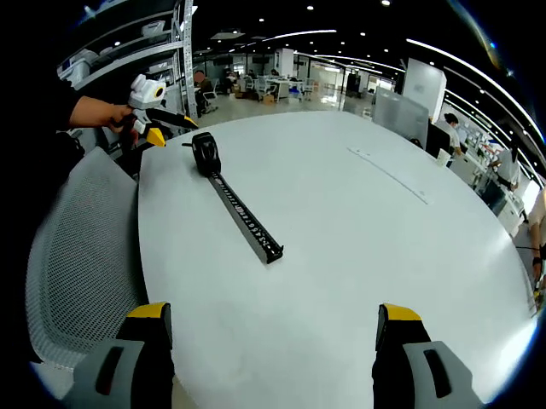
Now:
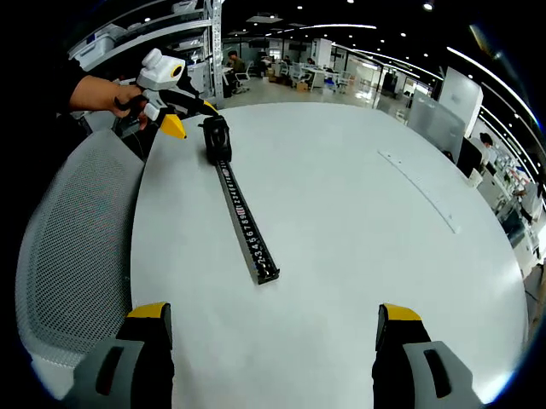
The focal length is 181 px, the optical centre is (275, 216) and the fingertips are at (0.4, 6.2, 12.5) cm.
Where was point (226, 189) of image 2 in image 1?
[222, 194]
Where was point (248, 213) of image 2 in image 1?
[247, 210]
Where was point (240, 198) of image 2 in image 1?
[236, 200]
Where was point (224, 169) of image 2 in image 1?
[217, 178]
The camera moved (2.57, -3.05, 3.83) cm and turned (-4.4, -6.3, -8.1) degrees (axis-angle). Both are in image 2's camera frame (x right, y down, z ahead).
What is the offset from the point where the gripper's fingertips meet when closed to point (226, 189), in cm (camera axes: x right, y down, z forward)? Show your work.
Match in image 1: (222, 194)
Lens distortion: small
Corrected for the turn = (222, 194) rotated by (4.4, 6.3, 8.1) degrees = (247, 175)
Parallax in x = 247 - 226 = 21 px
Pixels from centre = 247 - 275 = -28 px
Depth = (focal length · move right - pixels from centre · move ahead) / parallax = (181 · 2.57 - (-28) · 3.83) / 21 = (465.17 - (-107.24)) / 21 = 572.41 / 21 = 27.3 cm
Right of the camera ≈ -7.6 cm
Down from the camera ≈ -4.1 cm
Offset = (right, down, depth) - fingertips = (-7.6, -4.1, 27.3) - (0.4, 6.2, 12.5) = (-8.0, -10.3, 14.8) cm
If I closed now, would that point be between the fingertips? no
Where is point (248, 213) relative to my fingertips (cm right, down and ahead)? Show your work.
Match in image 1: (247, 210)
Lens distortion: small
Corrected for the turn = (247, 210) rotated by (4.4, 6.3, 8.1) degrees = (269, 194)
Parallax in x = 269 - 248 = 21 px
Pixels from centre = 269 - 275 = -6 px
Depth = (focal length · move right - pixels from centre · move ahead) / parallax = (181 · 2.57 - (-6) · 3.83) / 21 = (465.17 - (-22.98)) / 21 = 488.15 / 21 = 23.2 cm
Right of the camera = (x - centre x) · depth / focal length = (248 - 275) · 23.2 / 181 = -3.5 cm
Down from the camera = (y - centre y) · depth / focal length = (213 - 216) · 23.2 / 181 = -0.4 cm
Offset = (right, down, depth) - fingertips = (-3.5, -0.4, 23.2) - (0.4, 6.2, 12.5) = (-3.9, -6.6, 10.7) cm
If I closed now, would that point be between the fingertips? no
